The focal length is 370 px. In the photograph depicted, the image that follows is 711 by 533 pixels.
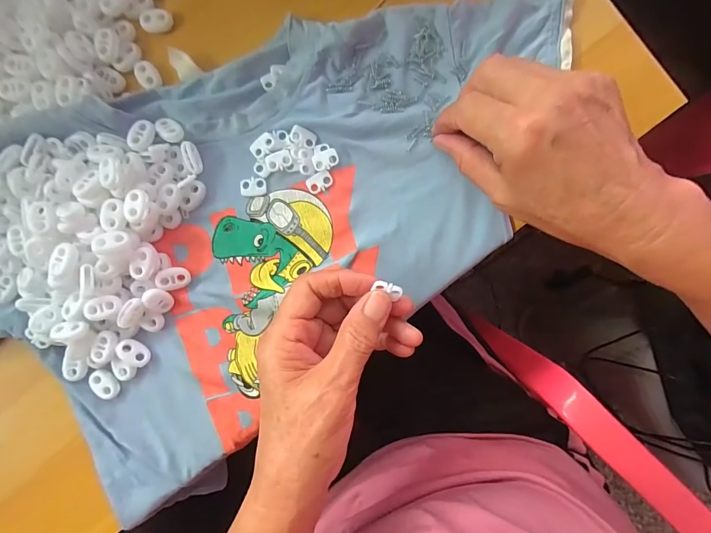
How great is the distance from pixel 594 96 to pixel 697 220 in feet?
0.273

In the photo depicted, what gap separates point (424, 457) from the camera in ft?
1.081

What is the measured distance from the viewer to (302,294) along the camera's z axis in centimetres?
21.9

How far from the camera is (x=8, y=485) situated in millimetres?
277

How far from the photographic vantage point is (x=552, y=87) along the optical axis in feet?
0.637

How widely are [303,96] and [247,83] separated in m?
0.042

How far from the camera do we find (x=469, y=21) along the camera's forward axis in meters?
0.268

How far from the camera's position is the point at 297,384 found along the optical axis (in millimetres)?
203

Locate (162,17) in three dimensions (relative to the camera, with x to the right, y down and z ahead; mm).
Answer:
(-136, -177, 265)

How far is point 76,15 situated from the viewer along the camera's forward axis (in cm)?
25.5

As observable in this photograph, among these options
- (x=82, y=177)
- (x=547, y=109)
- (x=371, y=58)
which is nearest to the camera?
(x=547, y=109)

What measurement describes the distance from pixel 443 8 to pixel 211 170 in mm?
200

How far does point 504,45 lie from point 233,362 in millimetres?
298

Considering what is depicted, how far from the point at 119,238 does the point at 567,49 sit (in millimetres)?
331

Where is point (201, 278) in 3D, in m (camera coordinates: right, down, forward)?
(-0.111, 0.009, 0.270)

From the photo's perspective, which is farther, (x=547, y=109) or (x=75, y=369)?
(x=75, y=369)

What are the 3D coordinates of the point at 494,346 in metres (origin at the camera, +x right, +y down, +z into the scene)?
(0.171, 0.098, 0.461)

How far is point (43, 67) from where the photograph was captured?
0.251m

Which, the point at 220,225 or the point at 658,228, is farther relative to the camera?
the point at 220,225

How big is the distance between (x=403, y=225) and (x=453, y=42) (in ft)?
0.442

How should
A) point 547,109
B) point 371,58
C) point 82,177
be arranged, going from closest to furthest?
point 547,109, point 82,177, point 371,58

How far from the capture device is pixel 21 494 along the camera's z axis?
0.278 meters

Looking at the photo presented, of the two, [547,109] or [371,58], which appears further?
[371,58]
